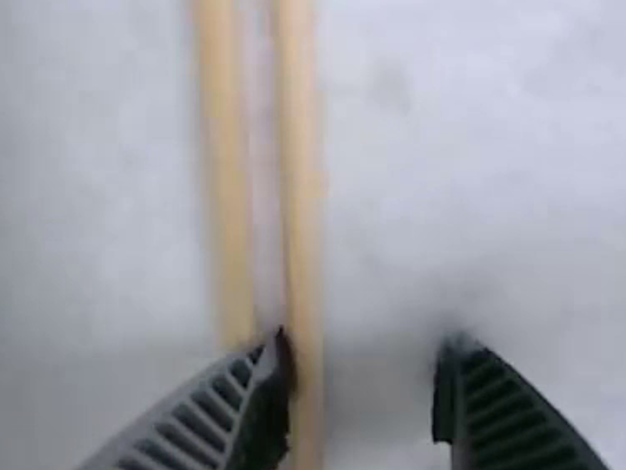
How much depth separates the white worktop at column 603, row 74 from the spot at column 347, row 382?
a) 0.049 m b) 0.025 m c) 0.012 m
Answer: b
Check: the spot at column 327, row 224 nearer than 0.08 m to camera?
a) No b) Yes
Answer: a
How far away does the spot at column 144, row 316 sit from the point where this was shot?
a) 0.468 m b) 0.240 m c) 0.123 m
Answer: c
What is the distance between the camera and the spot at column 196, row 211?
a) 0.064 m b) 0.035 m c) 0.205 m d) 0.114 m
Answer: d
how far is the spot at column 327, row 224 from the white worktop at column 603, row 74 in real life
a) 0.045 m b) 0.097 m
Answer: a
